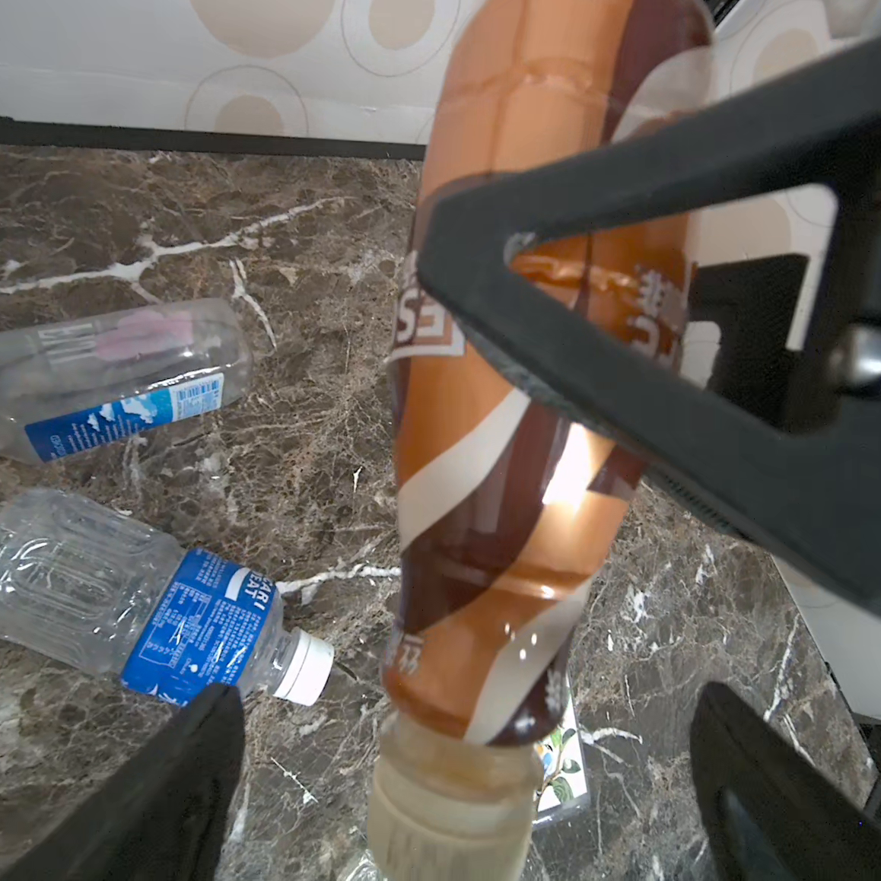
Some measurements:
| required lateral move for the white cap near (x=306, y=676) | Left |
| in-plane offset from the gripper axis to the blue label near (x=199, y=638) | 116 mm to the left; 94 mm down |
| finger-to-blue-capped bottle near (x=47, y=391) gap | 256 mm |
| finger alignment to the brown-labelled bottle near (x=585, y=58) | 22 mm to the right; 101 mm up |
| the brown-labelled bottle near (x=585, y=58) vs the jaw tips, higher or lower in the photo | Higher |
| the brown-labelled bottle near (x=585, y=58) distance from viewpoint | 88 mm |
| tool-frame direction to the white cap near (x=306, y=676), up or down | Down |
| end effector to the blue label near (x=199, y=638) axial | 104 mm |
